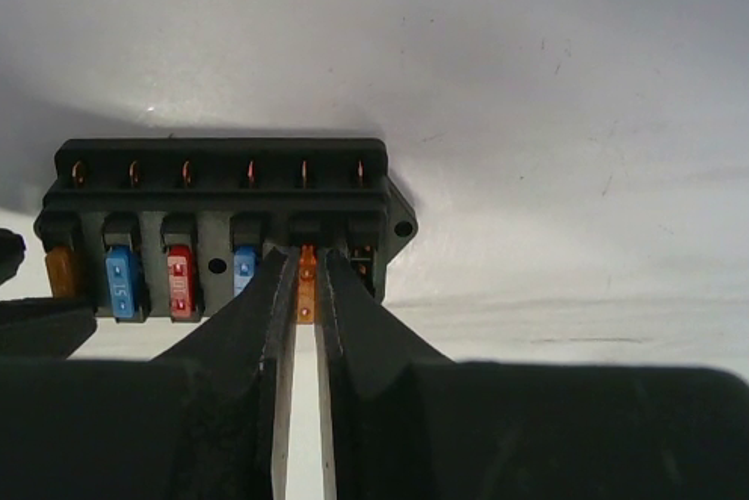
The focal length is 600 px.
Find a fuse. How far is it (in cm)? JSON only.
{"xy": [120, 262], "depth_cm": 15.2}
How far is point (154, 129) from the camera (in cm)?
17.2
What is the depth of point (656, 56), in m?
0.16
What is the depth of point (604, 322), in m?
0.20
